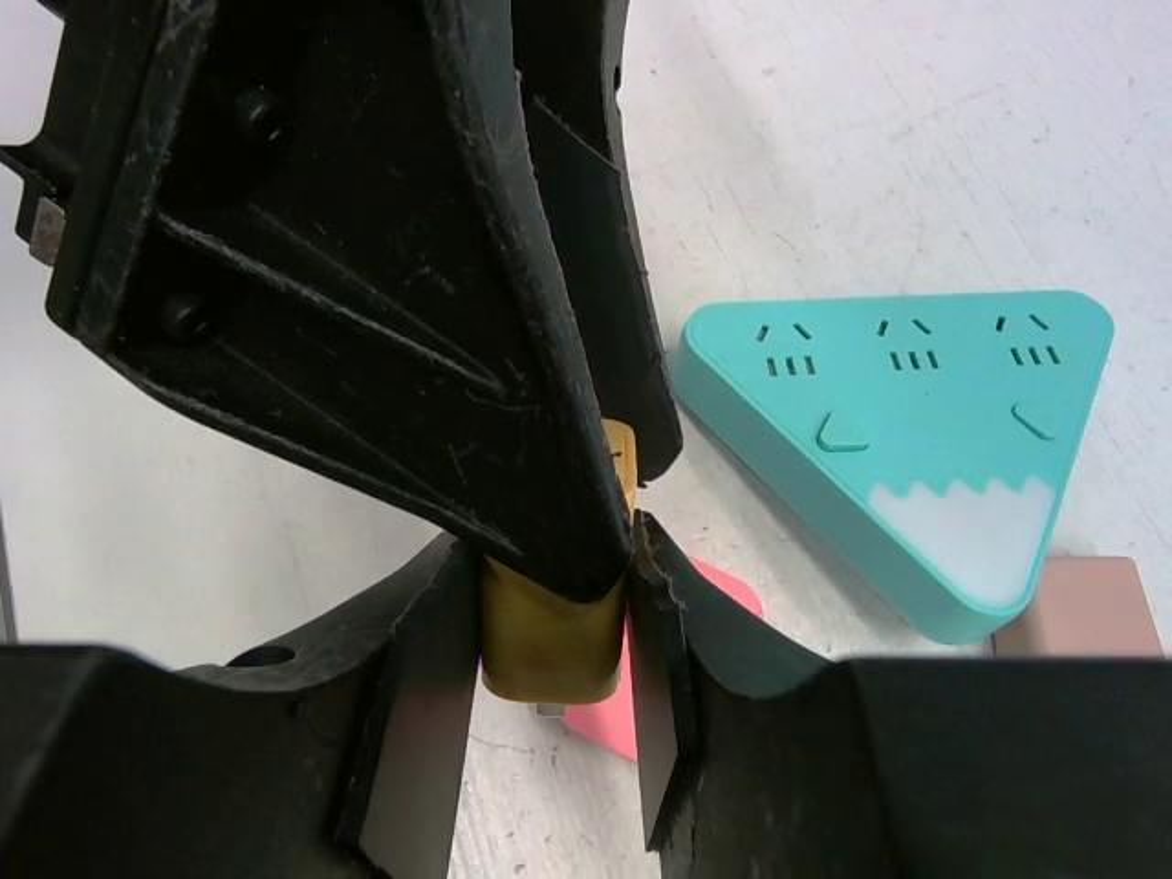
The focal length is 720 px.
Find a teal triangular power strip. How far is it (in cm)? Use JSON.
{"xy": [912, 422], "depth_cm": 22.5}
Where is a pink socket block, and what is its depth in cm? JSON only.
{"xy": [608, 722], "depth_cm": 21.7}
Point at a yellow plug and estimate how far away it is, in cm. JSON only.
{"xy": [552, 649], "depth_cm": 12.8}
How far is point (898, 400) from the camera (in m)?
0.229
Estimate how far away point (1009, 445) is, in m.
0.221
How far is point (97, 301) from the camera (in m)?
0.091
